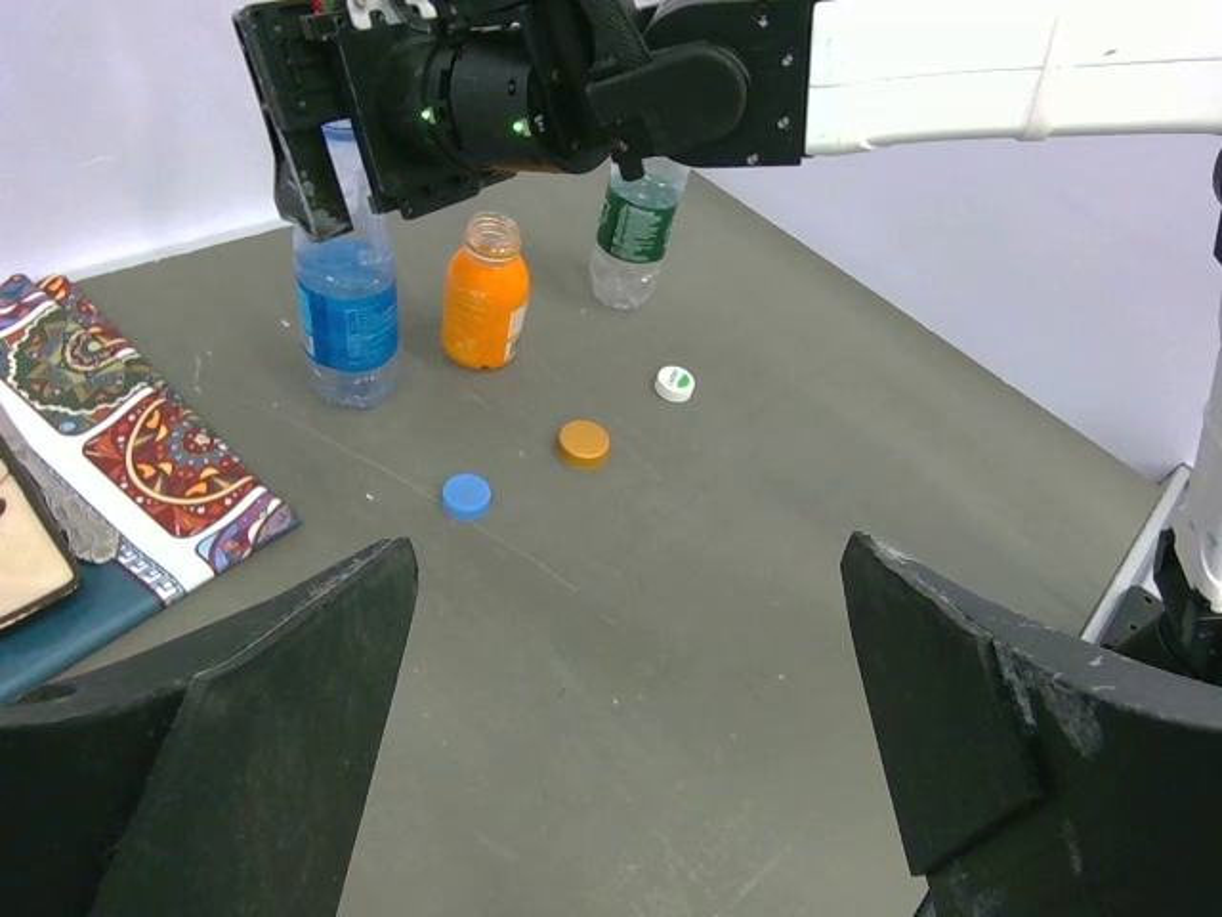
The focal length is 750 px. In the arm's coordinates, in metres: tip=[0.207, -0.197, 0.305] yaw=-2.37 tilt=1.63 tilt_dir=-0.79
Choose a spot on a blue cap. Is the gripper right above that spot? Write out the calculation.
Blue cap: at (464, 495)
Spot straight below the gripper: (501, 909)
Gap right in the picture ≈ -0.055 m
Gap up in the picture ≈ 0.242 m
Picture right, in the arm's axes = (cos(yaw), sin(yaw)) = (cos(-2.37), sin(-2.37)) = (-0.717, -0.697)
Picture up, in the arm's axes = (-sin(yaw), cos(yaw)) = (0.697, -0.717)
Move = gap right × picture right + gap up × picture up = -0.055 × (-0.717, -0.697) + 0.242 × (0.697, -0.717) = (0.208, -0.135) m
New position = tip + move = (0.207, -0.197) + (0.208, -0.135) = (0.415, -0.332) m
Length of the move = √(0.208² + (-0.135)²) = 0.248 m
Lined up (within 0.02 m)? 0.248 ≥ 0.02, so no
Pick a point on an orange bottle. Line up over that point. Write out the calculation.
Orange bottle: at (485, 277)
Spot straight below the gripper: (501, 909)
Gap right in the picture ≈ -0.065 m
Gap up in the picture ≈ 0.379 m
Picture right, in the arm's axes = (cos(yaw), sin(yaw)) = (cos(-2.37), sin(-2.37)) = (-0.717, -0.697)
Picture up, in the arm's axes = (-sin(yaw), cos(yaw)) = (0.697, -0.717)
Move = gap right × picture right + gap up × picture up = -0.065 × (-0.717, -0.697) + 0.379 × (0.697, -0.717) = (0.311, -0.226) m
New position = tip + move = (0.207, -0.197) + (0.311, -0.226) = (0.518, -0.423) m
Length of the move = √(0.311² + (-0.226)²) = 0.384 m
Lined up before the move (within 0.02 m)? 0.384 ≥ 0.02, so no
